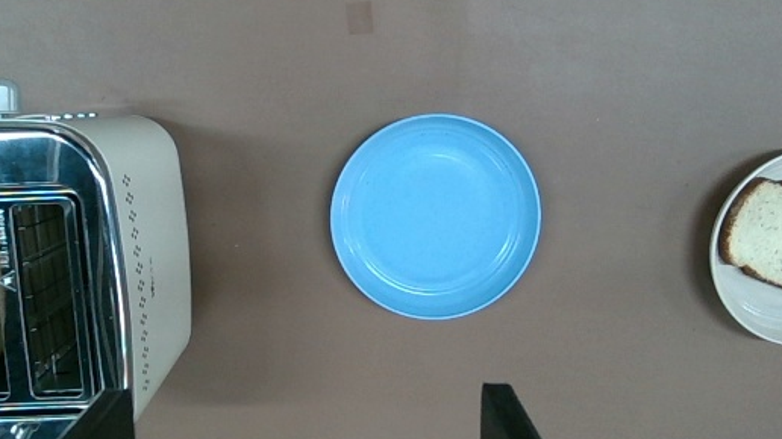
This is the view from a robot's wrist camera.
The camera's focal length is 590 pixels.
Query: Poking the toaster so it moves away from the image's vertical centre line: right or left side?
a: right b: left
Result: a
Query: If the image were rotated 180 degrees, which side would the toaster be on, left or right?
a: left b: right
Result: b
